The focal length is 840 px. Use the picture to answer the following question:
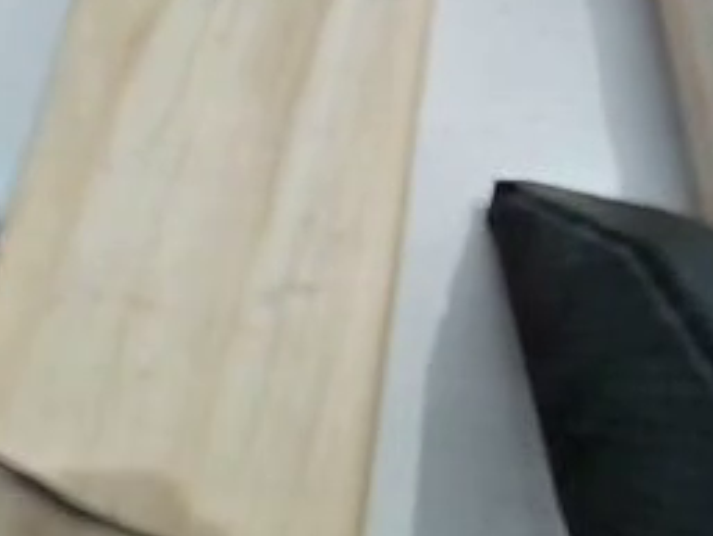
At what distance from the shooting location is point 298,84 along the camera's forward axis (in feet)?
0.262

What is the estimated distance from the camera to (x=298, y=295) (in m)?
0.074

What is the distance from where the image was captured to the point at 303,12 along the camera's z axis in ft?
0.269

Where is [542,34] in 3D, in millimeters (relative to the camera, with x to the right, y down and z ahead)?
(23, -30, 110)

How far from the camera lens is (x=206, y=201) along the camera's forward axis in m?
0.076

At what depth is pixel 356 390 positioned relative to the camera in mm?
72

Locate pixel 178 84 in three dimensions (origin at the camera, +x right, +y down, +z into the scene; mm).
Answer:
(-17, -18, 79)

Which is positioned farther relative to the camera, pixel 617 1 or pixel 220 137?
pixel 617 1

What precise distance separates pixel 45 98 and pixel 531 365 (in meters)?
0.058

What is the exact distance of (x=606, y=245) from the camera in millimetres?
82

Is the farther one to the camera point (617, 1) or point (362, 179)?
point (617, 1)

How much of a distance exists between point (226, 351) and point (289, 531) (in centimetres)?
1.5

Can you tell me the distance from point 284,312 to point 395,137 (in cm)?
2.0

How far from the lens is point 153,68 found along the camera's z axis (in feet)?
0.262

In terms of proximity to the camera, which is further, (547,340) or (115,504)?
(547,340)

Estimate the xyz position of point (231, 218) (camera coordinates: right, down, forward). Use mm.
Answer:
(-11, -5, 76)

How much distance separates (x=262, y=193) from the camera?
0.077 m

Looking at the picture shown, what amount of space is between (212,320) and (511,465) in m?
0.038

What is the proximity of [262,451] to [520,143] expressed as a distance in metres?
0.054

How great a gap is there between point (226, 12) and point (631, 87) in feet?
0.175

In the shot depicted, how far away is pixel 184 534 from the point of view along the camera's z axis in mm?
68
